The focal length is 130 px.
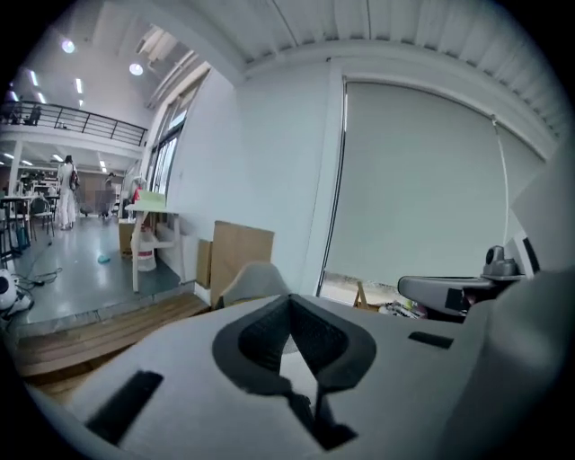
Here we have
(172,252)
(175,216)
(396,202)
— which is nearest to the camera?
(396,202)

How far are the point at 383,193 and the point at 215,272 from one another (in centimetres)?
158.6

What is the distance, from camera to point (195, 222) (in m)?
1.362

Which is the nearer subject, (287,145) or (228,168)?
(287,145)

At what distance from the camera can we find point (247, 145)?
3.482ft

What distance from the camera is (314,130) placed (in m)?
0.837

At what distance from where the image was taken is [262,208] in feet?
3.316

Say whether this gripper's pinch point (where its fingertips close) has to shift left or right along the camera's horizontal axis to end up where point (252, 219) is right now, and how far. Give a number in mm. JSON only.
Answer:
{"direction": "left", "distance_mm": 293}

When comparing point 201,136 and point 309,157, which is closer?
point 309,157

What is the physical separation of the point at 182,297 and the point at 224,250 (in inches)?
27.72

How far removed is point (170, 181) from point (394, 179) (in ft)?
9.279

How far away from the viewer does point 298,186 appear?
89.7cm

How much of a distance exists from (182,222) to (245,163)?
3.872 feet

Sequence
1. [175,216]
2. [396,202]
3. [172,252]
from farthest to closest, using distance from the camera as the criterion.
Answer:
[172,252]
[175,216]
[396,202]

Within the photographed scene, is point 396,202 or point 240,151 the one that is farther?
point 240,151

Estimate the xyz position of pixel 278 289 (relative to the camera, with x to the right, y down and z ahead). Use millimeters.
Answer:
(-72, 434, 924)

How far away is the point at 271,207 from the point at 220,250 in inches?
24.52

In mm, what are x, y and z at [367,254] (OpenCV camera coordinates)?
(583, 189, 922)

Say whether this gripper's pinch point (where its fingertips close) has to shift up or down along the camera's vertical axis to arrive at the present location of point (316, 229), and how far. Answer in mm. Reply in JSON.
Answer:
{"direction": "up", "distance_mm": 53}

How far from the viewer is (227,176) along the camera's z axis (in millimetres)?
1153

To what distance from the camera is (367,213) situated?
91.4 cm

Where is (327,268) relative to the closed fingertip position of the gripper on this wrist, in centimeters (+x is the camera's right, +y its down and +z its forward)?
(29.9, 25.6, 92.5)

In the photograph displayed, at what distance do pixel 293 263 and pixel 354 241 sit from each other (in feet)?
1.592

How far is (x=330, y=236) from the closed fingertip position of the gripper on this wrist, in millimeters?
962

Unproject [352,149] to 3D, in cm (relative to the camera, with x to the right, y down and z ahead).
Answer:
(50.2, -63.3, 92.1)

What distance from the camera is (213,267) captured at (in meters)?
1.180

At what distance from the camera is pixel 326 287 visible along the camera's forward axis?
1235 millimetres
